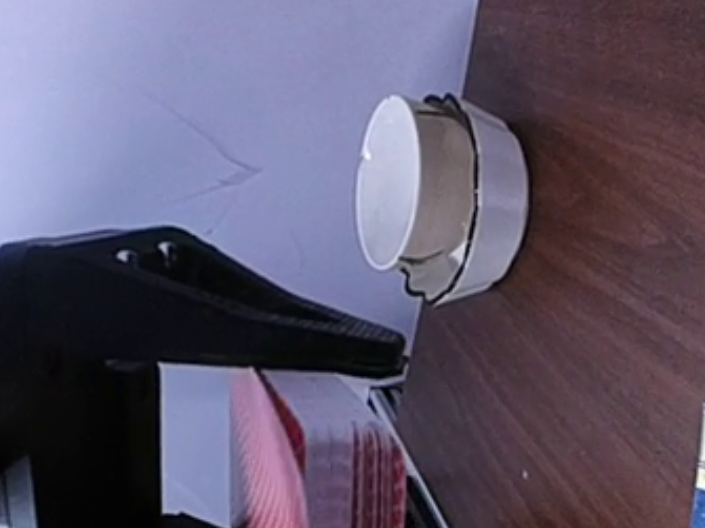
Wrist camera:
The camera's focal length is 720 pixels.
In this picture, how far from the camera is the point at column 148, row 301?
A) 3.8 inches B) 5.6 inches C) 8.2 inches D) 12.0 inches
B

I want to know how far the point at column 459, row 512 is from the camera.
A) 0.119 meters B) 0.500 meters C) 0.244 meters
B

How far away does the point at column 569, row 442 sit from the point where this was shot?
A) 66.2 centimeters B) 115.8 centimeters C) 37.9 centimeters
C

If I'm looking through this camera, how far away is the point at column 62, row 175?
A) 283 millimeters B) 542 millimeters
B

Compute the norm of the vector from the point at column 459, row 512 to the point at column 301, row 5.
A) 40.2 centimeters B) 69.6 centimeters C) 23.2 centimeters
A

